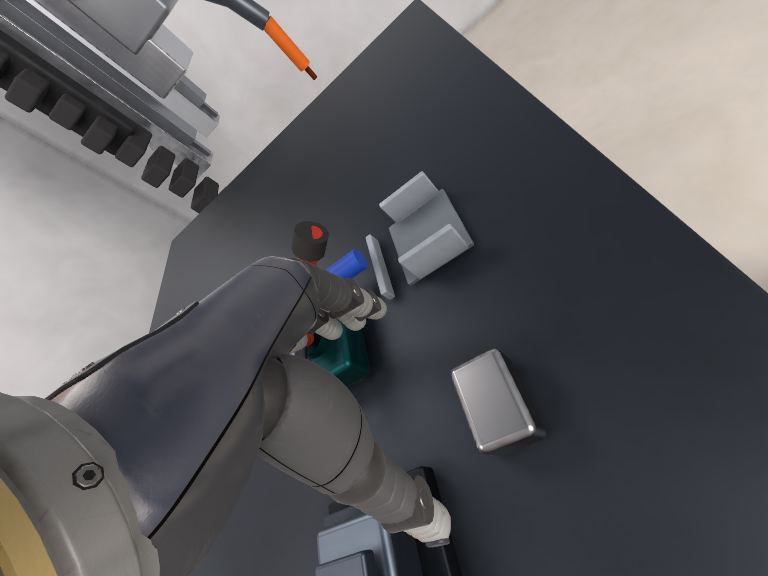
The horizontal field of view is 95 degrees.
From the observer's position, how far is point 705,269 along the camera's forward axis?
318 millimetres

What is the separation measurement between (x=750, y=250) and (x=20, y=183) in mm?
3130

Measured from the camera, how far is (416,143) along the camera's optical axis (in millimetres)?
665

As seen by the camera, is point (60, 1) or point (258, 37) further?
point (258, 37)

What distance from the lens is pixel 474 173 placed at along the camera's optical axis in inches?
21.30

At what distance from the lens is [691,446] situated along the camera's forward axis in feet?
0.90

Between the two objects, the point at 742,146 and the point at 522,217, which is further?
the point at 742,146

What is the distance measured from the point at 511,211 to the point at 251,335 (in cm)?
44.5

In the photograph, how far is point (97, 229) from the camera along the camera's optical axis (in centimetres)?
211.8

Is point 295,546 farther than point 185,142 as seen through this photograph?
No

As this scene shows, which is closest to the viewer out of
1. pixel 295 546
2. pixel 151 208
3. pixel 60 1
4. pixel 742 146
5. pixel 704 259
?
pixel 704 259

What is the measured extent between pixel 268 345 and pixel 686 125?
1.57 m

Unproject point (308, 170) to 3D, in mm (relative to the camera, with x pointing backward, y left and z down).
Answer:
(-895, 193, -300)

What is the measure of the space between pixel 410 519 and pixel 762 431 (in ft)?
0.98

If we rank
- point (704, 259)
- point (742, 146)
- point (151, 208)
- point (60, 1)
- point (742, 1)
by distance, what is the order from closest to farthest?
point (704, 259) → point (742, 146) → point (60, 1) → point (742, 1) → point (151, 208)

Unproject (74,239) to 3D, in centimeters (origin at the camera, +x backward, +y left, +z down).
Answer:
(-197.4, 174.5, -27.3)

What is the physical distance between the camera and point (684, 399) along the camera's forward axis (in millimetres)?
290

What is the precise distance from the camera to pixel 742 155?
1.02 metres

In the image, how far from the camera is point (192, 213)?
2730 millimetres

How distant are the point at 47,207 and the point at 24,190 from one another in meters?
0.12

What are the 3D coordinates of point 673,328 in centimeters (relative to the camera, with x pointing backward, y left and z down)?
(-31.4, -25.9, 3.6)

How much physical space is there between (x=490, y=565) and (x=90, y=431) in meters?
0.38

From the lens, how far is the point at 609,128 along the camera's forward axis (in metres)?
1.32
